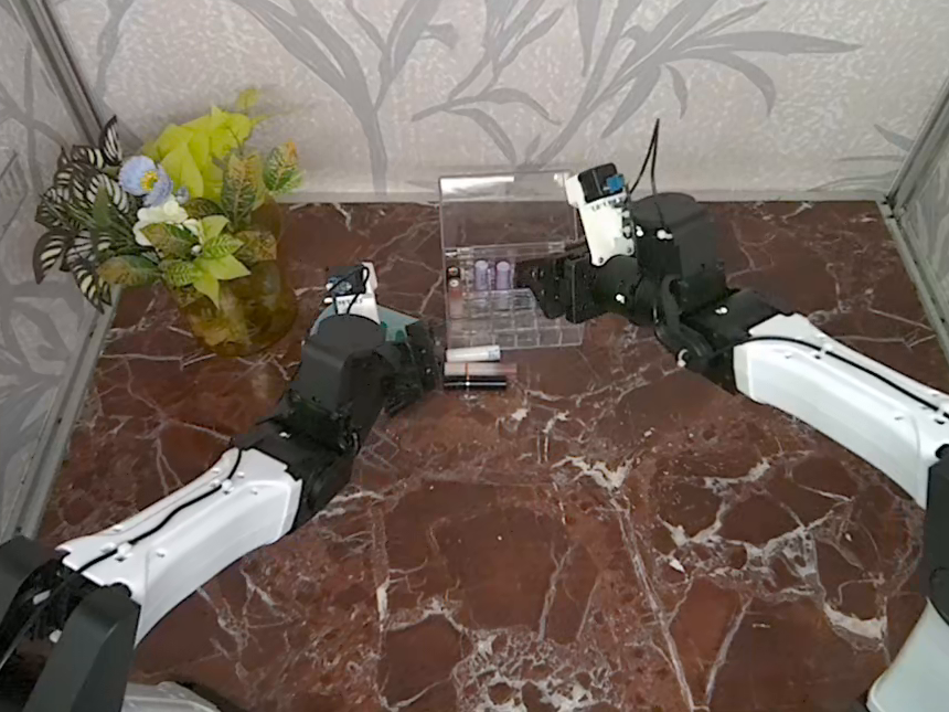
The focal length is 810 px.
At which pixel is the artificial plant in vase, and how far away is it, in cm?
(192, 212), 90.5 cm
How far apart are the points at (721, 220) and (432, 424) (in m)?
0.540
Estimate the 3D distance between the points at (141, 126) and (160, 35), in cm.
16.4
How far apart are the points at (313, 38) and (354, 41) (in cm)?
5.3
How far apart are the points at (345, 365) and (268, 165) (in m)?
0.362
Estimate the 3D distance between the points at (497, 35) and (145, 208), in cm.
49.1
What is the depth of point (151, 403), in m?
1.012
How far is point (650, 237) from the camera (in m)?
0.685
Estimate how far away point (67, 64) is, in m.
1.052
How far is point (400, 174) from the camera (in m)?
1.246
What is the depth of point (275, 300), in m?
1.075
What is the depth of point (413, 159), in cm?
122.5
